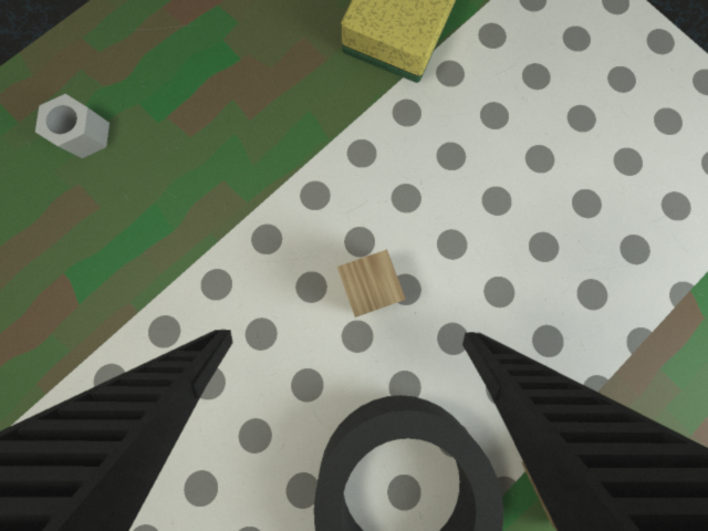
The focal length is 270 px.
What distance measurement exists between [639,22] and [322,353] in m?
0.350

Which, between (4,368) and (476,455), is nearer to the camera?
(476,455)

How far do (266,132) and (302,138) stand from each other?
0.090 feet

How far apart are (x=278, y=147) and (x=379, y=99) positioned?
8.4cm

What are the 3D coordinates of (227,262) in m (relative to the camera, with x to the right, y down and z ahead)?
(-0.088, -0.002, 0.191)

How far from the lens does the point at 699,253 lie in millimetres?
196

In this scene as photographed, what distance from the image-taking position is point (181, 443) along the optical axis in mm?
179

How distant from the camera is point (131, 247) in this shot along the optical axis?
192 millimetres

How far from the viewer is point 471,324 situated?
18.9 cm

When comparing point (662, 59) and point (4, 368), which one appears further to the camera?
point (662, 59)

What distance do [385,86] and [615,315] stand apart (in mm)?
232

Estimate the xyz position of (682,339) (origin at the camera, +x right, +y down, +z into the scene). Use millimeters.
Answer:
(227, 51, 190)

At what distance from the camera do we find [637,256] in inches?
7.69

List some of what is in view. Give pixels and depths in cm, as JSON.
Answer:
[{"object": "cube", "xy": [371, 283], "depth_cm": 16.0}, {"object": "nut", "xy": [64, 121], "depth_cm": 19.3}]

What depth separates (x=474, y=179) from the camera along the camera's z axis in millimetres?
200

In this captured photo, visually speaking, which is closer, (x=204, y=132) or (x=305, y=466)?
(x=305, y=466)

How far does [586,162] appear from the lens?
0.202m

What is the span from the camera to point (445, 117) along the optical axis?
0.204 metres
